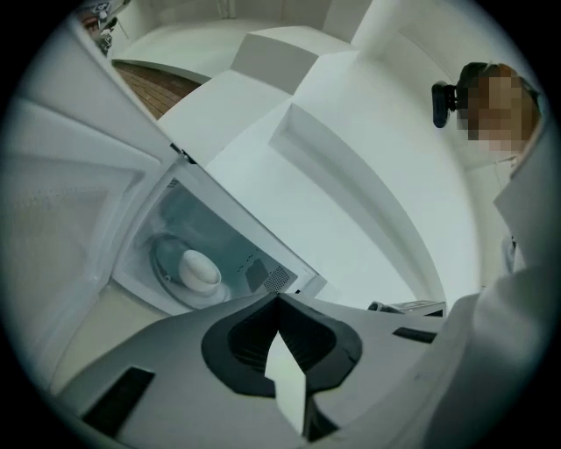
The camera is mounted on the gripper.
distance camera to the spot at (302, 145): 0.58 m
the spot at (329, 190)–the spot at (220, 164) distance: 0.47 m
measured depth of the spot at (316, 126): 0.46 m
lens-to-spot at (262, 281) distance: 0.33 m
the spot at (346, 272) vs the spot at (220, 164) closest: the spot at (220, 164)
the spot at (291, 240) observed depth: 0.56 m
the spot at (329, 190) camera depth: 0.58 m
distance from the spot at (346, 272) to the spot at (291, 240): 0.32 m
